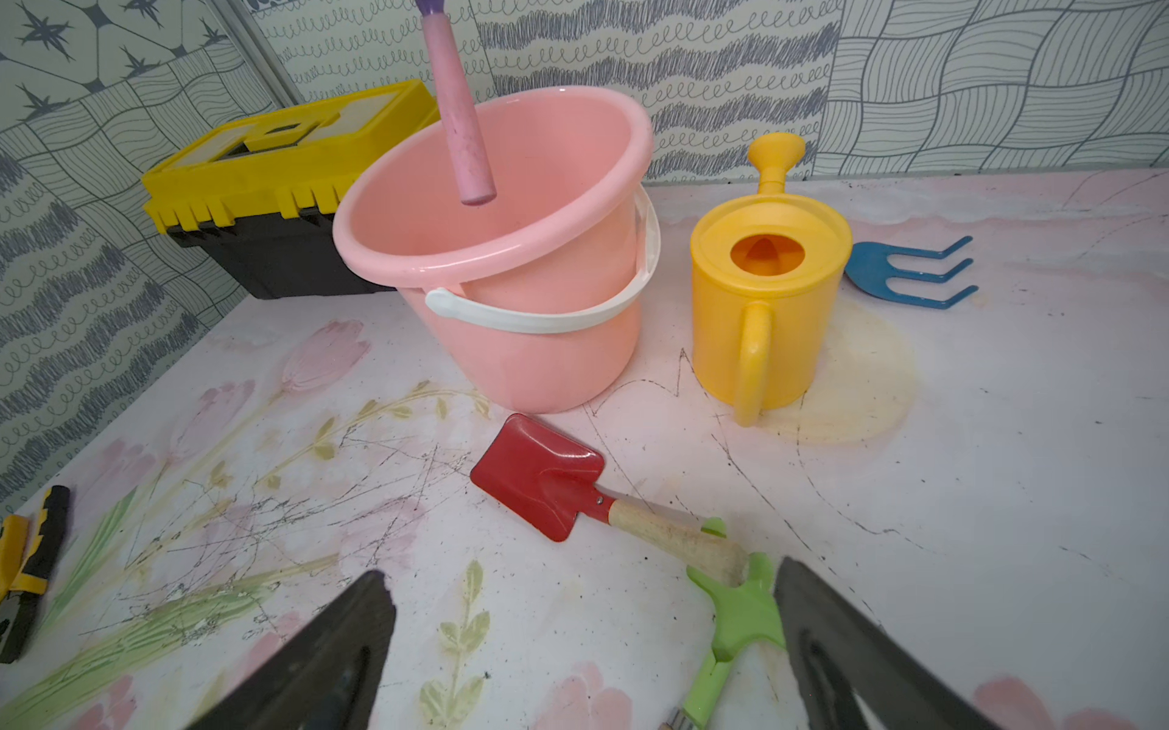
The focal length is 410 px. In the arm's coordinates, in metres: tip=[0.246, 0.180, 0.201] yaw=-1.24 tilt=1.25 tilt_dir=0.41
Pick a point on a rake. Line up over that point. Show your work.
Rake: at (741, 607)
Where the gripper would land: (653, 705)
Gap right in the image ≈ 0.056 m
Gap up in the image ≈ 0.041 m
Image right, in the arm's axes = (cos(yaw), sin(yaw)) = (cos(-1.24), sin(-1.24)) = (0.325, -0.946)
Image up, in the arm's axes = (-sin(yaw), cos(yaw)) = (0.946, 0.325)
Move = gap right * image right + gap up * image up = 0.056 * (0.325, -0.946) + 0.041 * (0.946, 0.325) = (0.057, -0.040) m
Target = tip + move = (0.246, 0.180) + (0.057, -0.040) = (0.303, 0.140) m
Distance to move = sqrt(0.057^2 + (-0.040)^2) = 0.070 m
Already lined up (within 0.02 m)? 0.070 >= 0.02, so no
